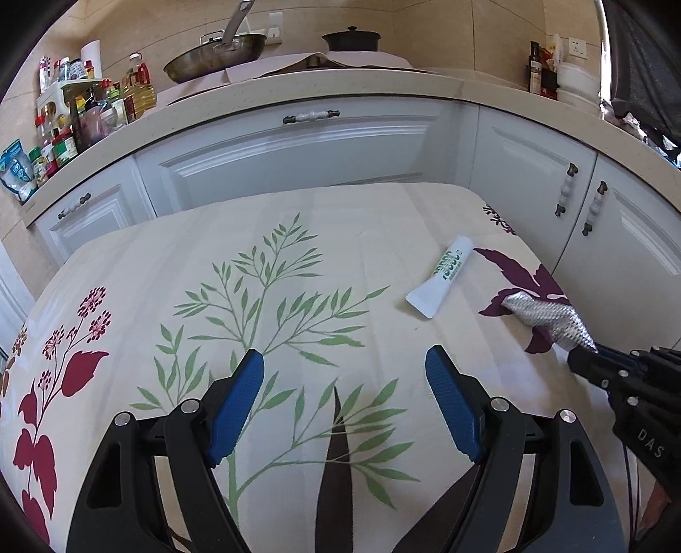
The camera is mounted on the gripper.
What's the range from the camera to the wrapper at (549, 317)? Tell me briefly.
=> Relative to the camera, the wrapper at (549, 317) sits at a depth of 13.8 cm.
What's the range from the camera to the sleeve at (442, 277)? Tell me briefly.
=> Looking through the camera, the sleeve at (442, 277) is about 18.4 cm away.
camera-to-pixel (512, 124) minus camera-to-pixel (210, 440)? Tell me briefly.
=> From the camera, pixel (512, 124) is more distant than pixel (210, 440) by 35.6 cm.
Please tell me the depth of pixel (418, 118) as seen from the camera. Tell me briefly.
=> Looking through the camera, pixel (418, 118) is about 53.7 cm away.
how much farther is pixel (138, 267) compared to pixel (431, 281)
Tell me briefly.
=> How much farther pixel (138, 267) is than pixel (431, 281) from the camera: 6.2 cm.
